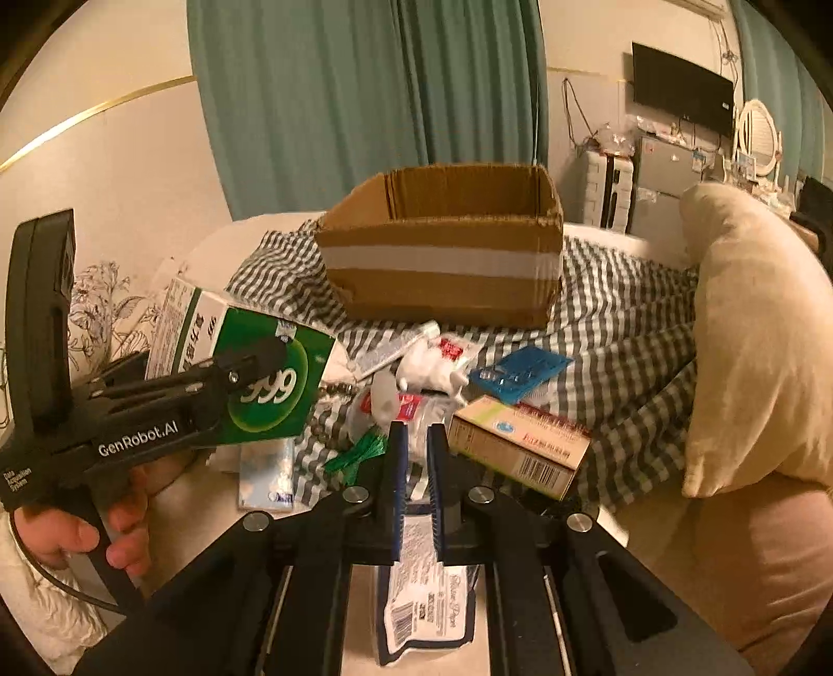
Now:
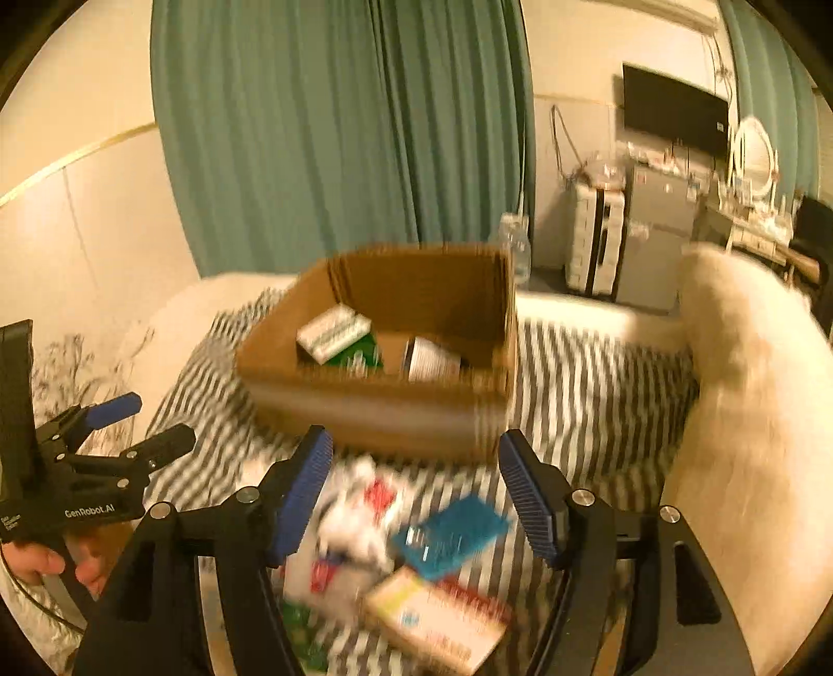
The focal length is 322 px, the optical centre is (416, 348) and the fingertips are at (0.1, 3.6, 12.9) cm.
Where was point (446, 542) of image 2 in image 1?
[518, 373]
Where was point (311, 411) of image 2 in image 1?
[388, 267]
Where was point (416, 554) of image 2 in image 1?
[492, 384]
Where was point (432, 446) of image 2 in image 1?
[493, 302]
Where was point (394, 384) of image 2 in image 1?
[471, 225]
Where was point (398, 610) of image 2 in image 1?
[490, 421]
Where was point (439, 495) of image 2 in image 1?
[501, 348]
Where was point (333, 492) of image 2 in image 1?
[405, 347]
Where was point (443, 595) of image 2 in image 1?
[527, 413]
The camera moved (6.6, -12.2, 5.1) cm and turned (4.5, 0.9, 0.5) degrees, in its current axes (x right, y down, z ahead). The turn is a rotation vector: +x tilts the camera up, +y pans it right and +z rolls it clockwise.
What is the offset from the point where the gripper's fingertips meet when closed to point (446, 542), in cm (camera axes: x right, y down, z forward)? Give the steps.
Match in image 1: (518, 373)
Lens distortion: too large to triangulate
Estimated depth ≈ 24.1 cm
Right of the camera ≈ 2.6 cm
Down from the camera ≈ 16.7 cm
From the fingertips = (right, down, depth) − fingertips = (2.6, 16.7, 24.1) − (0.1, 3.6, 12.9) = (2.5, 13.1, 11.2) cm
Between the fingers? no
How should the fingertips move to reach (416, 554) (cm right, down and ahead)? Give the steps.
Match in image 1: (492, 384)
Lens distortion: too large to triangulate
Estimated depth ≈ 23.4 cm
Right of the camera ≈ 0.0 cm
Down from the camera ≈ 17.6 cm
From the fingertips = (right, down, depth) − fingertips = (0.0, 17.6, 23.4) − (0.1, 3.6, 12.9) = (-0.1, 14.0, 10.5) cm
Between the fingers? no
